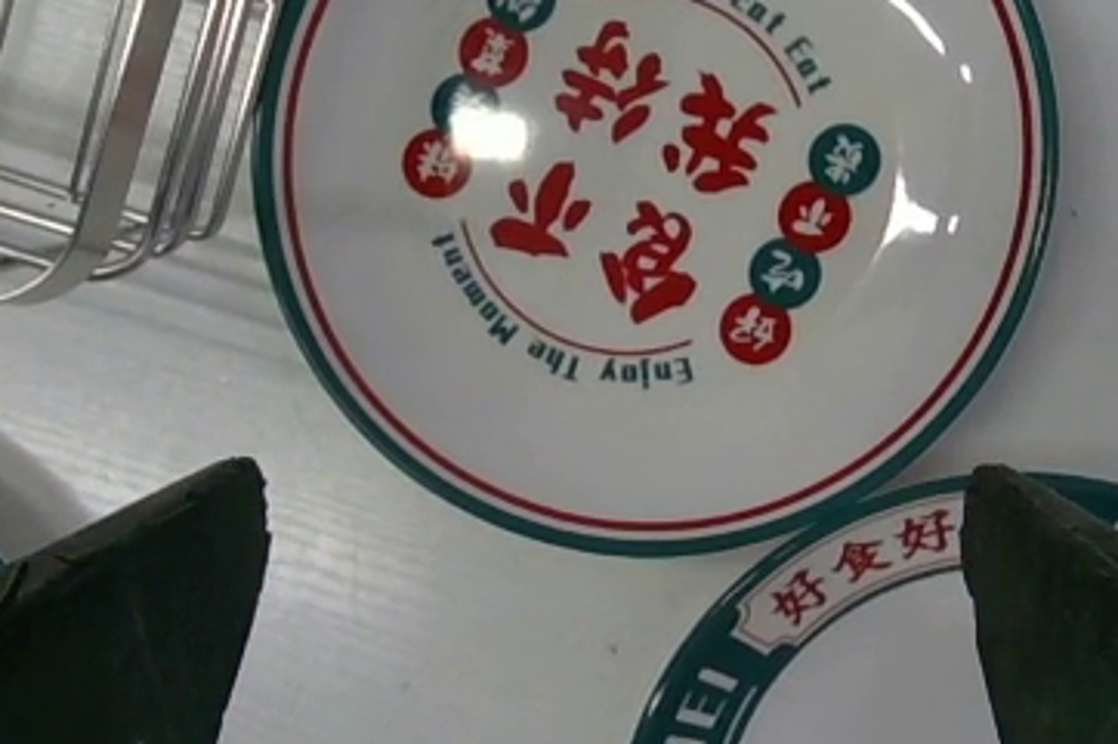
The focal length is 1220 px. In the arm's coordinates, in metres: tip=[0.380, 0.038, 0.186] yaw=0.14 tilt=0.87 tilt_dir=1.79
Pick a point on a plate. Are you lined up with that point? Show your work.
Plate: at (659, 152)
Spot straight below the gripper: (698, 403)
Error right in the picture ~ -0.011 m
Error up in the picture ~ 0.065 m
Picture right, in the arm's axes = (cos(yaw), sin(yaw)) = (cos(0.14), sin(0.14)) = (0.990, 0.140)
Picture up, in the arm's axes = (-sin(yaw), cos(yaw)) = (-0.140, 0.990)
Move = error right * picture right + error up * picture up = -0.011 * (0.990, 0.140) + 0.065 * (-0.140, 0.990) = (-0.020, 0.063) m
New position = tip + move = (0.380, 0.038) + (-0.020, 0.063) = (0.360, 0.101) m
Length of the move = sqrt((-0.020)**2 + 0.063**2) = 0.066 m
Lined up (within 0.02 m)? 0.066 >= 0.02, so no
